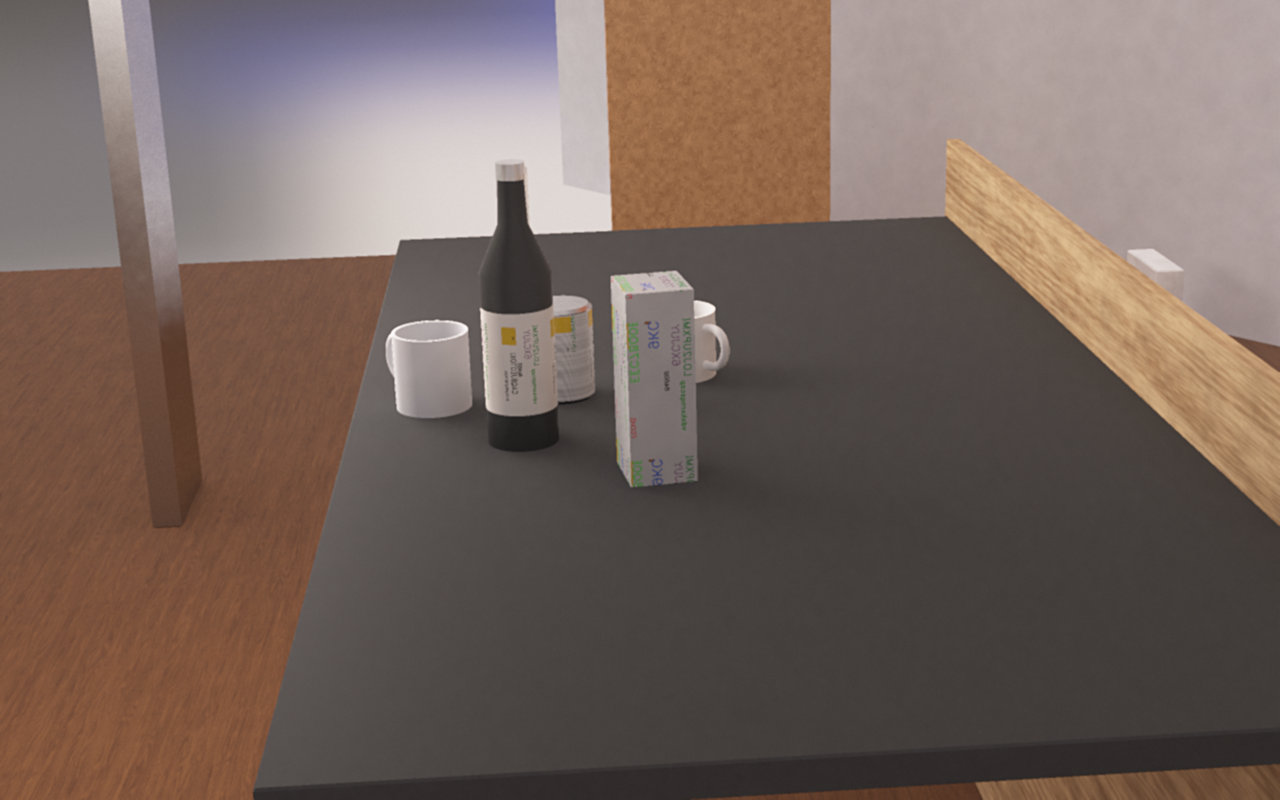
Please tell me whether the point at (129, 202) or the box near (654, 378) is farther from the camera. point at (129, 202)
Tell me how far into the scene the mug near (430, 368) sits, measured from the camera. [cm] 200
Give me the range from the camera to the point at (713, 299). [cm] 246
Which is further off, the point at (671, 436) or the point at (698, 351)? point at (698, 351)
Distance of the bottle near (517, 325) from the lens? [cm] 186
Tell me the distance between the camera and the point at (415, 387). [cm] 201
